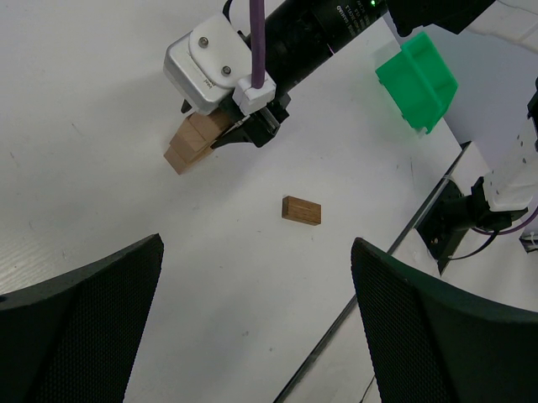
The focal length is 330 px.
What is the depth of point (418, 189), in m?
0.654
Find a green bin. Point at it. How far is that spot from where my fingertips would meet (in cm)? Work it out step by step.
Where the fingertips would meet: pixel (254, 242), depth ≈ 14.9 cm
Green bin: pixel (417, 79), depth ≈ 64.0 cm
Ahead = object depth - fingertip depth = 64.0 - 14.9 = 49.1 cm
Right of the fingertips ≈ 29.9 cm
Down from the fingertips ≈ -26.2 cm
Distance = sqrt(ahead^2 + right^2 + down^2) = sqrt(49.1^2 + 29.9^2 + (-26.2)^2) = 63.2 cm
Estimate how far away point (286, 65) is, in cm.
25.5
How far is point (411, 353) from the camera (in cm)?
8.5
